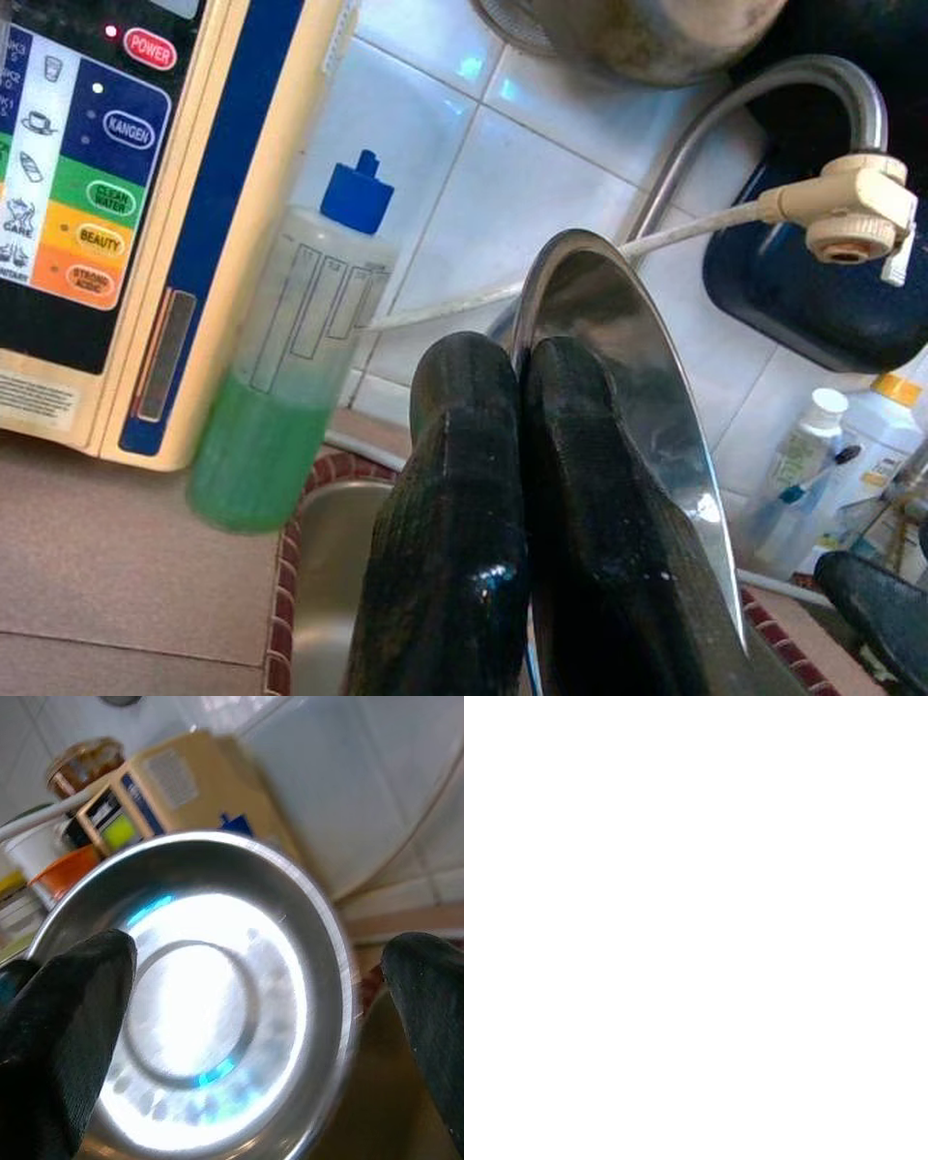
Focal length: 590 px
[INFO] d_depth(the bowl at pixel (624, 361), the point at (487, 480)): 6 inches
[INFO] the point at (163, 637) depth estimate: 9 inches
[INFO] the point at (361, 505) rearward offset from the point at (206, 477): 5 inches
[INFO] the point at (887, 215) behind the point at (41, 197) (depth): 4 inches
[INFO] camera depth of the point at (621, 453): 3 inches
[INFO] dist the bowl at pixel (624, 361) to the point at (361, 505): 11 inches
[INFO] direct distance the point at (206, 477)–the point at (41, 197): 6 inches
